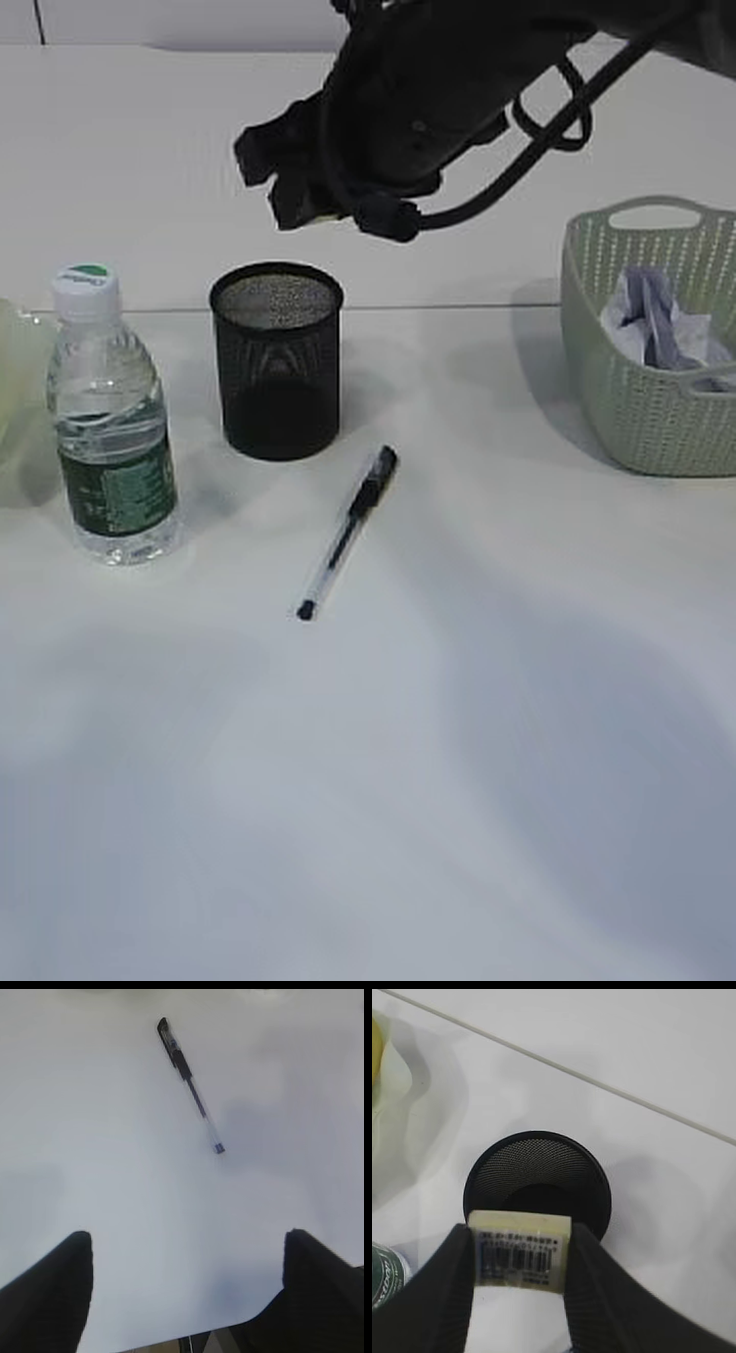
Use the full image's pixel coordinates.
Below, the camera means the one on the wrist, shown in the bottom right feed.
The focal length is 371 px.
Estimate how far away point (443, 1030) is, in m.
0.405
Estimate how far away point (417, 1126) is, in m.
0.360
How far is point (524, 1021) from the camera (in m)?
0.398
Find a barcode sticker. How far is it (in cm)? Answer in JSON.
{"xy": [520, 1249], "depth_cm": 11.0}
